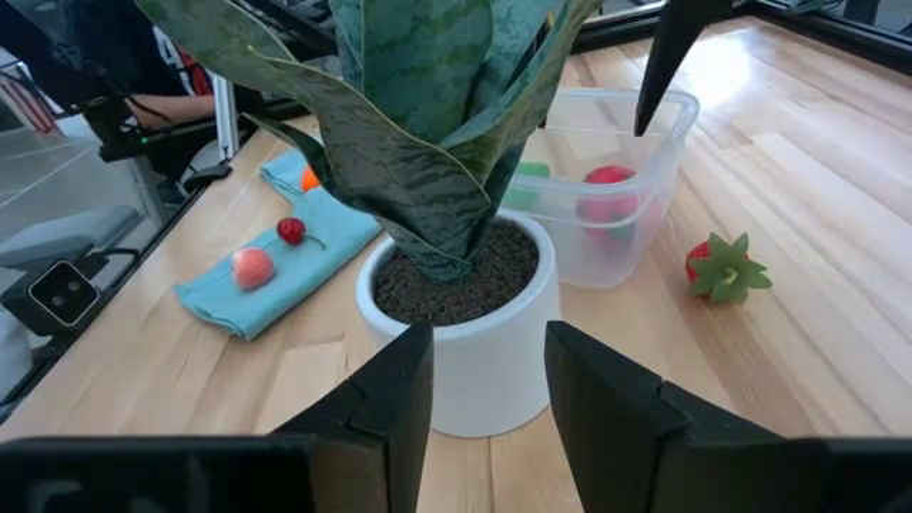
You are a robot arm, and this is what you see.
Lining my fingers up with the strawberry at 723,271 takes a sideways move of 135 millimetres right.
Lining my fingers up with the teal cloth at 235,308 takes a sideways move of 171 millimetres left.
The approach depth from the fingertips to the strawberry at 723,271 is about 136 millimetres.
Seen from the camera, the white plant pot at 489,349 lies at a depth of 187 millimetres.
From where the picture was taken, the teal cloth at 235,308 is about 343 millimetres away.
